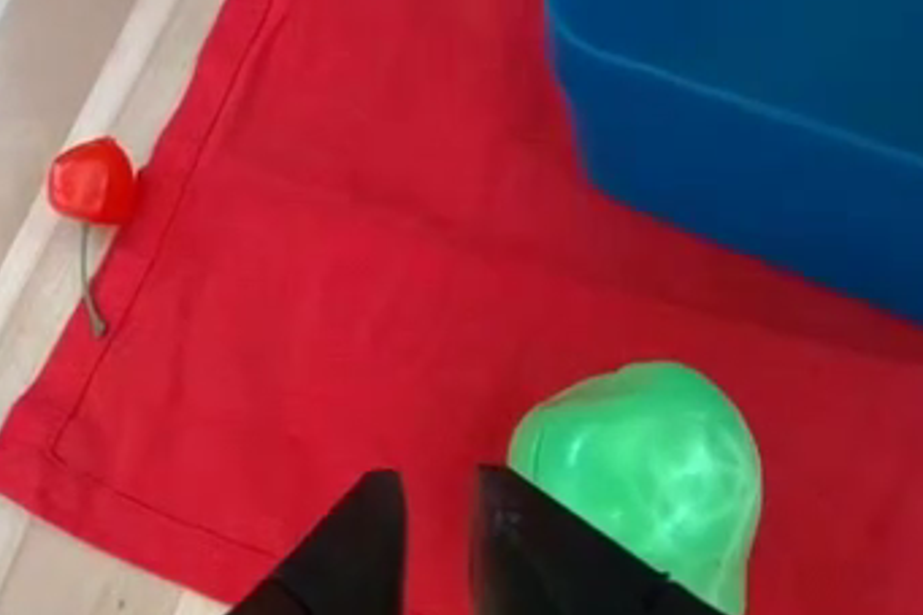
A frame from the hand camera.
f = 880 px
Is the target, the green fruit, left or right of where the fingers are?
right

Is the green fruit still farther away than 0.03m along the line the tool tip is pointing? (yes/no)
yes

